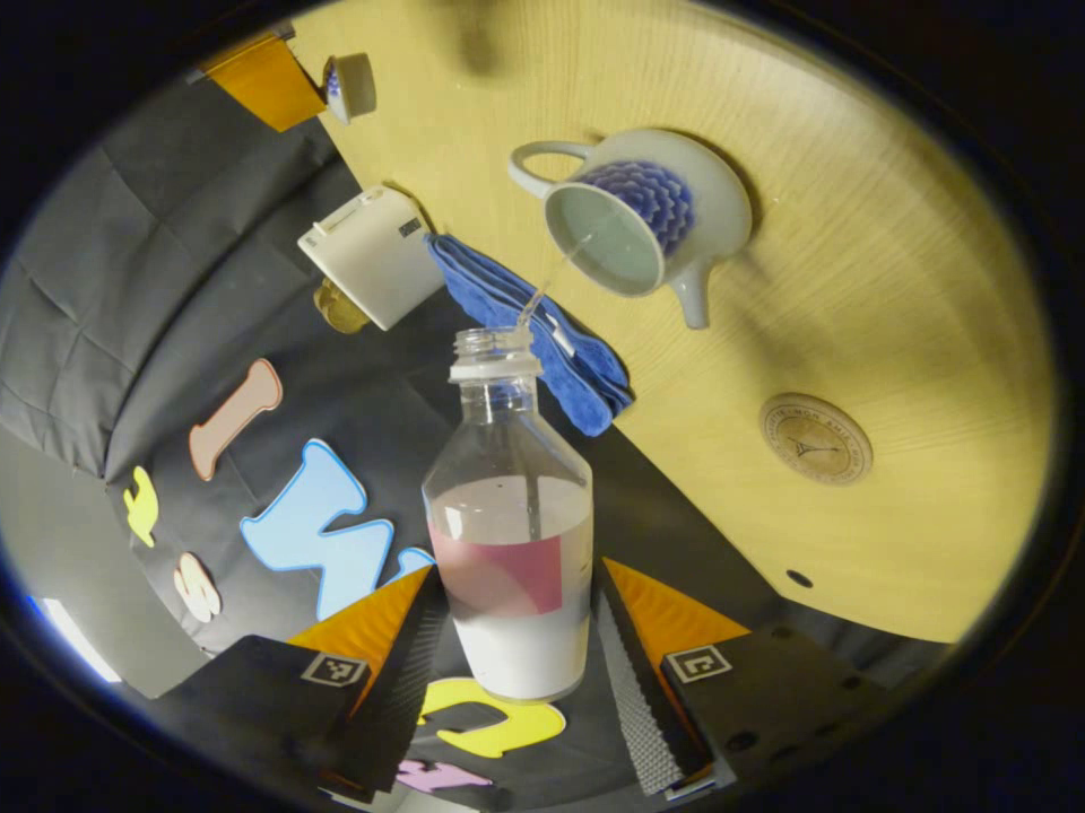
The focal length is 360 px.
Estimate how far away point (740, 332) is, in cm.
19.0
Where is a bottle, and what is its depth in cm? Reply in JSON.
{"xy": [509, 530], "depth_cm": 10.1}
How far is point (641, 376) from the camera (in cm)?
35.4
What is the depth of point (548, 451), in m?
0.112
